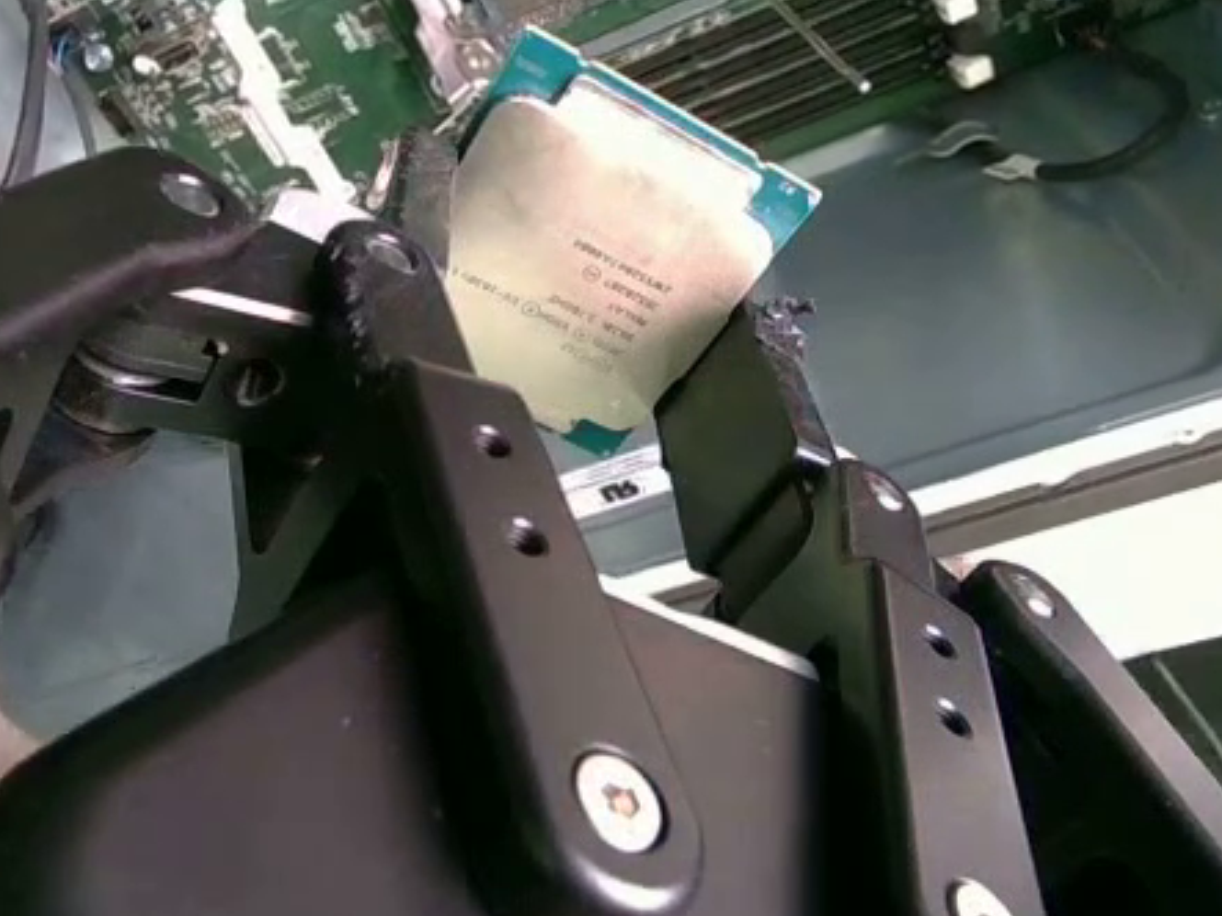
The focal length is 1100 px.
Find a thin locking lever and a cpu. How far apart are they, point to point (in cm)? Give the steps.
Thin locking lever: pixel (837, 59), depth ≈ 30.5 cm
Cpu: pixel (633, 269), depth ≈ 14.6 cm
Offset in the image plane ≈ 10.2 cm
Depth offset = 30.5 - 14.6 = 15.9 cm
Total distance = √(offset in the image plane² + depth offset²) = √(10.2² + 15.9²) = 18.9 cm
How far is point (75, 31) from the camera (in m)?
0.305
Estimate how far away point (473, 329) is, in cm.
15.2
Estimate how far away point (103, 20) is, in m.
0.305
